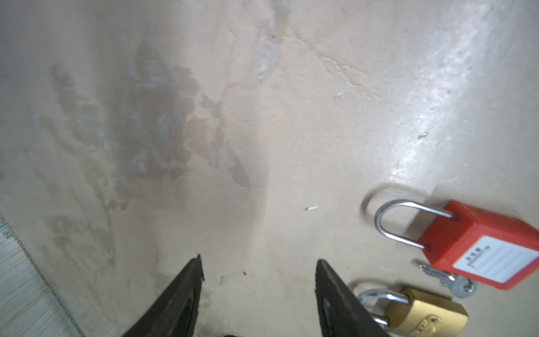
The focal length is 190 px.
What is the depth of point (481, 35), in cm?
8.8
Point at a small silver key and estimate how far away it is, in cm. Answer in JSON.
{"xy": [463, 287], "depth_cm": 14.1}
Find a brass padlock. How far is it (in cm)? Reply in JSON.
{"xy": [422, 314], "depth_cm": 14.7}
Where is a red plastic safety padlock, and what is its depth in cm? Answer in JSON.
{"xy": [476, 243], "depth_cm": 10.9}
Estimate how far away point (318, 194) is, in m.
0.140
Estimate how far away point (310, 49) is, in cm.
10.4
